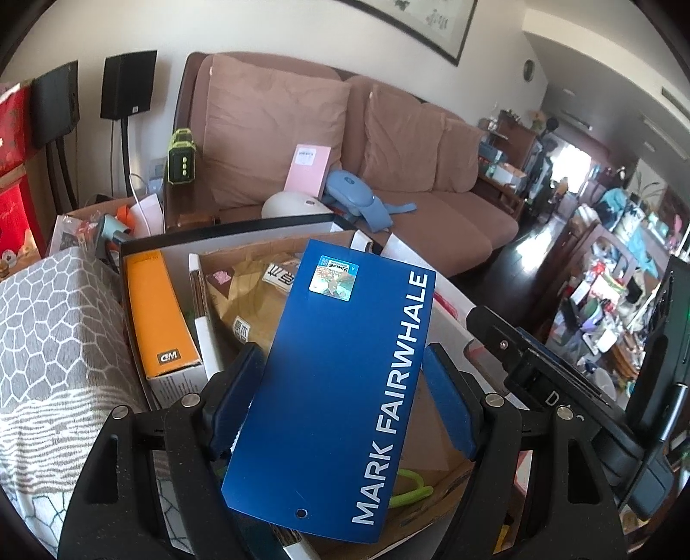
Which one is farther, camera-wise: the blue box @ <345, 388> or the spot at pixel <143, 298>? Answer: It's the spot at pixel <143, 298>.
I'd like the distance from the camera to the spot at pixel <119, 270>. [cm] Answer: That's 16.6 cm.
How far does the spot at pixel <450, 242> lie from the point of view of this shot? [cm] Answer: Depth: 97.1 cm.
Which is the more faraway one, the spot at pixel <470, 182> or the spot at pixel <431, 217>? Answer: Looks like the spot at pixel <470, 182>.
How far apart are the blue box @ <345, 388> and the spot at pixel <450, 242> in real space, point to point? [cm] Answer: I'd say 98.0 cm.
Looking at this photo, what's the depth of the spot at pixel <374, 309>? [cm] Answer: 12.4 cm from the camera.
